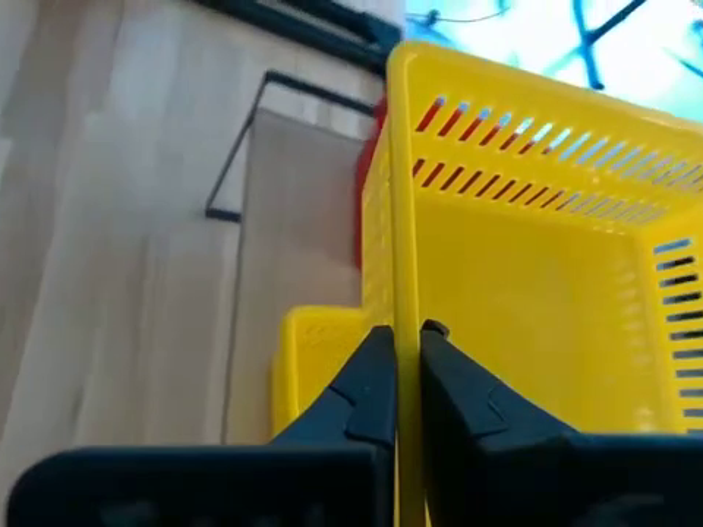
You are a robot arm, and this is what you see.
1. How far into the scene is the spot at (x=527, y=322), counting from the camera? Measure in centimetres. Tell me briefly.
Depth: 19.2 centimeters.
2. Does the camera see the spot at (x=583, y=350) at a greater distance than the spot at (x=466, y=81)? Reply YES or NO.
YES.
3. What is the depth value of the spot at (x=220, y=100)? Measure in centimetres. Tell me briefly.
49.5 centimeters.
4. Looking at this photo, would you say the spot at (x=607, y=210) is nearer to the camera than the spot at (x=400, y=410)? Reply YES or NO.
NO.
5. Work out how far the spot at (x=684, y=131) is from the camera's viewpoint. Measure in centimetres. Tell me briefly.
The depth is 16.6 centimeters.
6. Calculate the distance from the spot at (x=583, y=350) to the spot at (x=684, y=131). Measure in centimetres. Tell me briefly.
Estimated: 9.1 centimeters.
